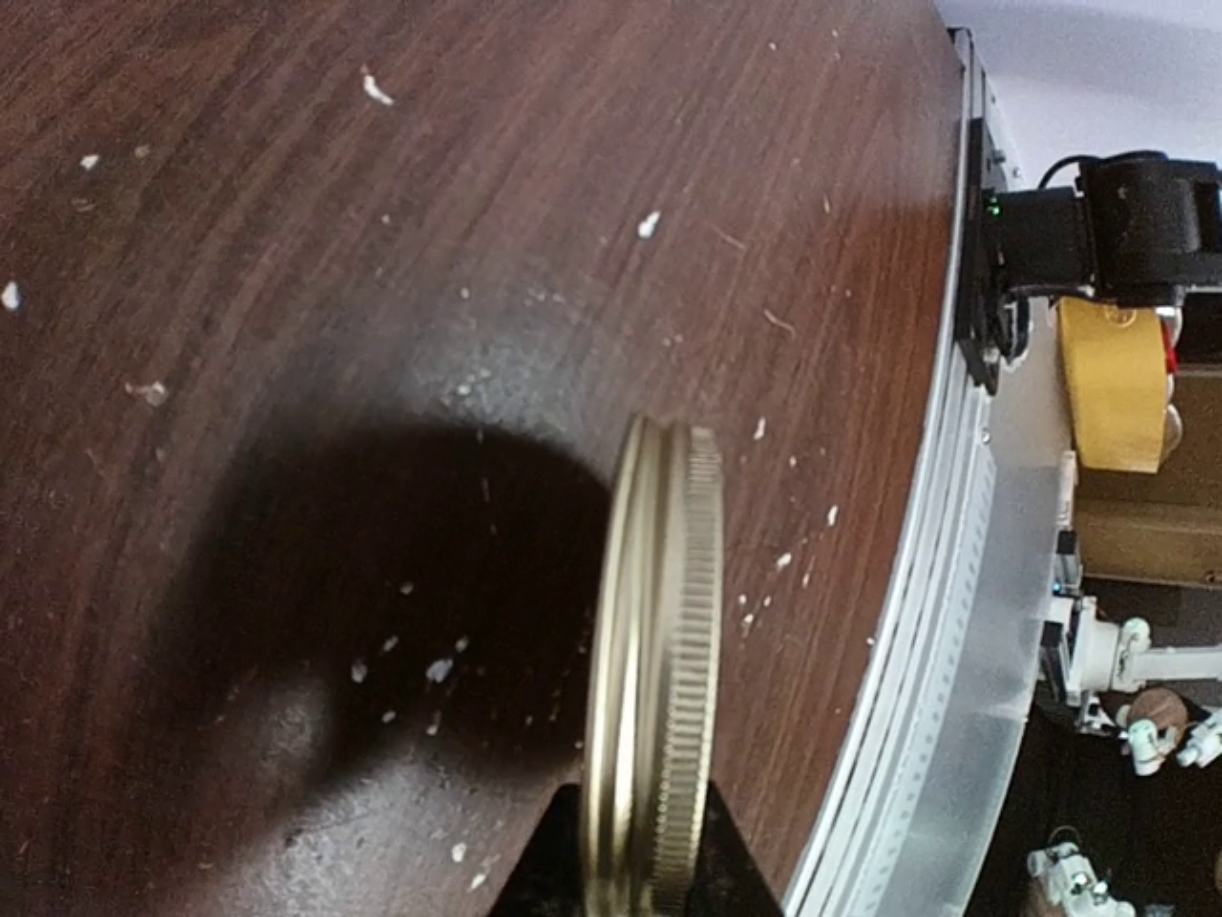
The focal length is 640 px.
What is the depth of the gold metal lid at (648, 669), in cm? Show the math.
Physical span ≈ 1.2 cm
Endpoints: (593, 665), (717, 674)
Apparent span = √((717 - 593)² + (674 - 665)²) = 124 px
Distance from the camera = focal length · physical span / apparent span = 640 · 1.2 / 124 = 6.2 cm
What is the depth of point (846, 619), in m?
0.221
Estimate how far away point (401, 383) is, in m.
0.100
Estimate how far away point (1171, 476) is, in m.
1.776
